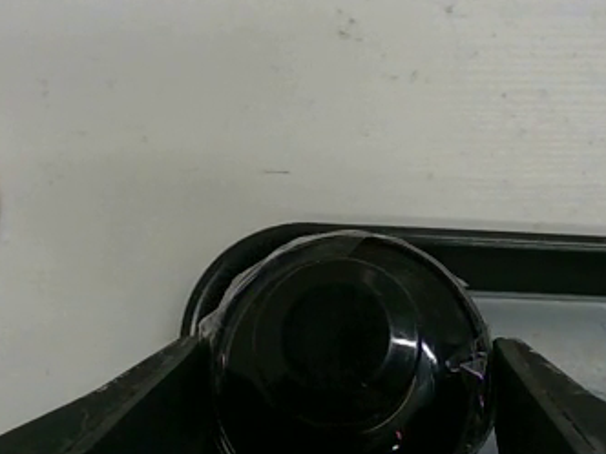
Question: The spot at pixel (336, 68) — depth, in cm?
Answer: approx. 28.6 centimeters

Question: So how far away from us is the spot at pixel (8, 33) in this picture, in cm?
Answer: approx. 30.1 centimeters

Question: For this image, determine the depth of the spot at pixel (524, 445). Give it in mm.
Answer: approx. 109 millimeters

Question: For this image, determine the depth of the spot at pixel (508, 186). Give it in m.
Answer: approx. 0.265 meters

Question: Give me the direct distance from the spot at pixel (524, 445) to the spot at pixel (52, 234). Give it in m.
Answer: approx. 0.208 meters

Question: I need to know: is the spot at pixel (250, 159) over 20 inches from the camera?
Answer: no

